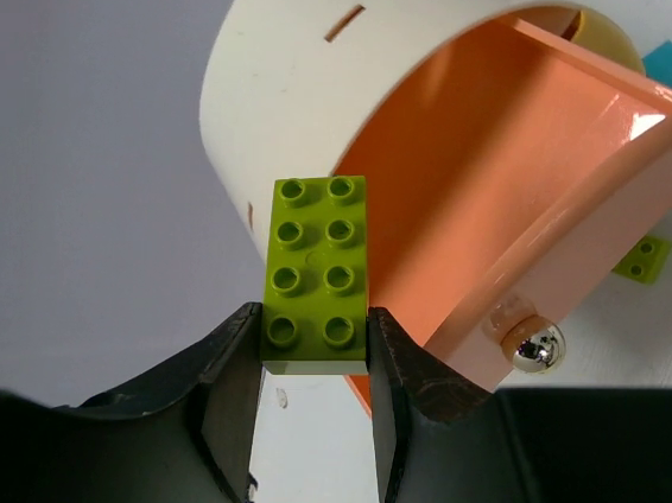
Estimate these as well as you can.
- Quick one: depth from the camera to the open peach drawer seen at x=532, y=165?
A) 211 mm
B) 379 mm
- A
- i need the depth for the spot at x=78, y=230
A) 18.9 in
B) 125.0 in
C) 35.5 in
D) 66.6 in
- A
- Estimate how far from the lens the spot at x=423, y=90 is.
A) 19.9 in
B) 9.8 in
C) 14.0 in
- B
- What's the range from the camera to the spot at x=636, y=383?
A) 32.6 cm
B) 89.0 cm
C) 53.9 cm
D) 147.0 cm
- A
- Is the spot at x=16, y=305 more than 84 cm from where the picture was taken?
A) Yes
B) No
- B
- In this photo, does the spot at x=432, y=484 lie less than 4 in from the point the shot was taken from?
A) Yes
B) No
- A
